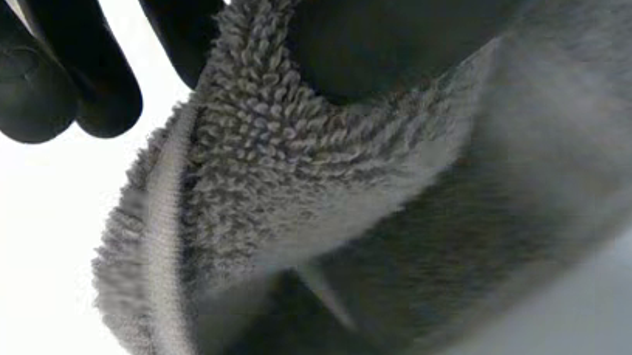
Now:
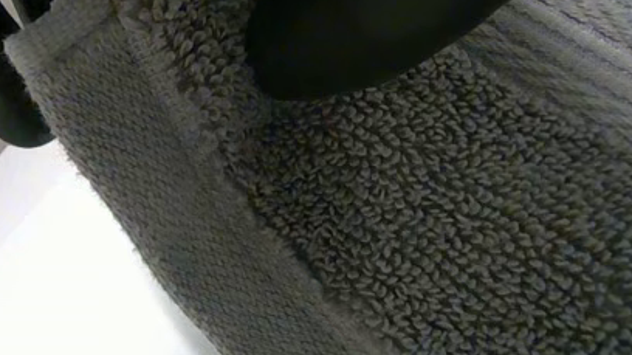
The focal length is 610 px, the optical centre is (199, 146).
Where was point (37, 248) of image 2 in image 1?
out of view
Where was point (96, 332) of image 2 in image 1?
out of view
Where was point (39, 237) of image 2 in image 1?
out of view
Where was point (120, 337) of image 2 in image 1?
out of view
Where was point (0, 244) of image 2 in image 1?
out of view
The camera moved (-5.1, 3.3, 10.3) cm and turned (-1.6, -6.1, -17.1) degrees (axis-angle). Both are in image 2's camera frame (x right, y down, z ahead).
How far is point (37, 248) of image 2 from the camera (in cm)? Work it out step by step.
In image 1: out of view, so can't triangulate
Depth by eye ~ 36.3 cm
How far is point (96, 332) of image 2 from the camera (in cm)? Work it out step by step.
In image 1: out of view, so can't triangulate
Depth by eye ~ 26.2 cm
